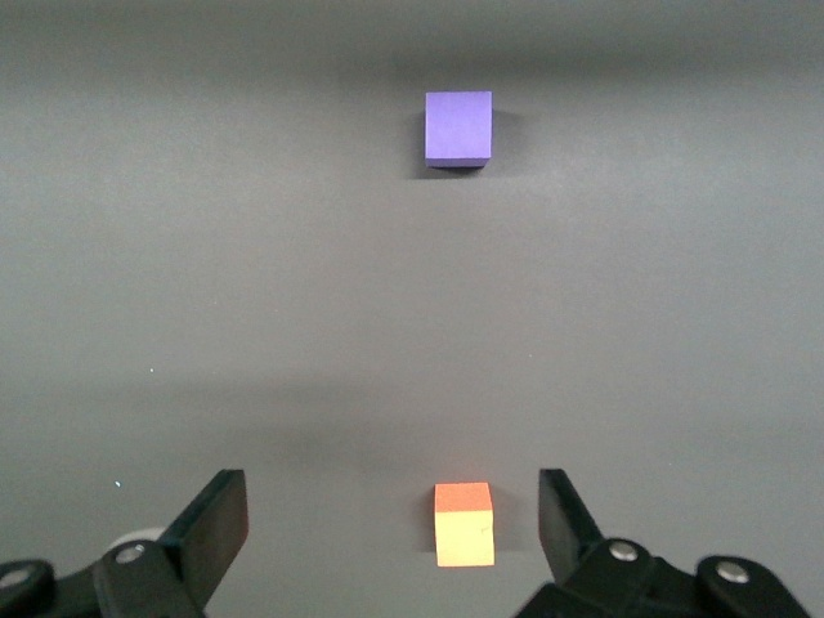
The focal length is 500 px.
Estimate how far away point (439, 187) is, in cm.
52.4
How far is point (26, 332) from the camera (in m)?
0.571
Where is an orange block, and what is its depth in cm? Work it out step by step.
Position in the image: (465, 541)
Edge pixels: (462, 483), (465, 565)
Span in the image = √((465 - 462)² + (565 - 483)²) = 82 px
True span ≈ 8.4 cm
Depth = focal length × true span / span in the image = 500 × 8.4 / 82 = 51.2 cm
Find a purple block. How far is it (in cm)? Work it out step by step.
Position in the image: (458, 116)
Edge pixels: (458, 92), (458, 166)
Span in the image = 166 - 92 = 74 px
True span ≈ 6.7 cm
Depth = focal length × true span / span in the image = 500 × 6.7 / 74 = 45.3 cm
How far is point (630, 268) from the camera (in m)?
0.526
